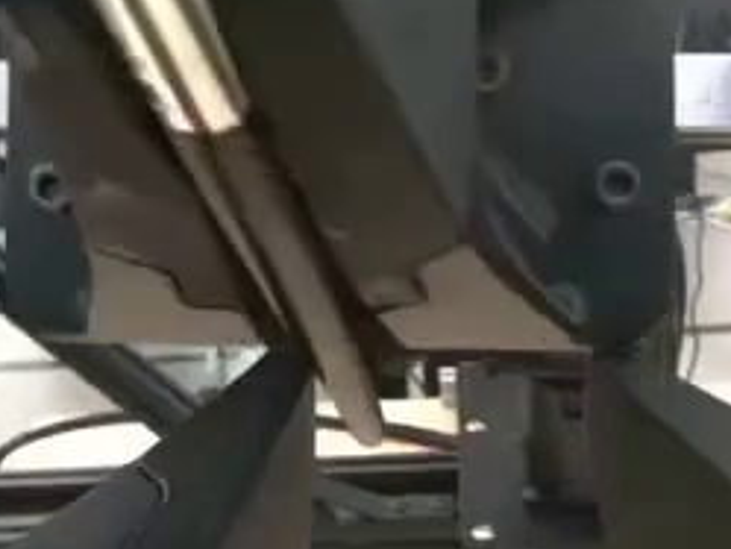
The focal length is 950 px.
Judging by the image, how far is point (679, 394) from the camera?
9.1cm

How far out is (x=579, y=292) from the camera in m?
0.111

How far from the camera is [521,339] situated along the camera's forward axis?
0.111 meters

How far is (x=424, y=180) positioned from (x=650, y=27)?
0.136 ft

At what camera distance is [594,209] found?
112 mm

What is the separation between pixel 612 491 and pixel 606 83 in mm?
46

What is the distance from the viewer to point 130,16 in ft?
0.224

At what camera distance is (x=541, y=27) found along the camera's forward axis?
11.1 cm

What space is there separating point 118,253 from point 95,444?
0.529 meters

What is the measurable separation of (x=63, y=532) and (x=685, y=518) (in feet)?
0.166

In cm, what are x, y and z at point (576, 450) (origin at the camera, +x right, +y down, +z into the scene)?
(10.3, 8.5, 47.1)

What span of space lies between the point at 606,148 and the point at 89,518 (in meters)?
0.073

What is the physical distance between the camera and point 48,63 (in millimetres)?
74

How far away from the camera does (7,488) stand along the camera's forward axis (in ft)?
1.789

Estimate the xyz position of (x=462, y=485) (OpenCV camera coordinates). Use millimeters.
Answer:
(49, 106, 488)

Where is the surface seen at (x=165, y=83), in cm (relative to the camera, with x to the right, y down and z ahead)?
(-1.6, -1.5, 7.4)

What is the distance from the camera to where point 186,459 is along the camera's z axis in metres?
0.076
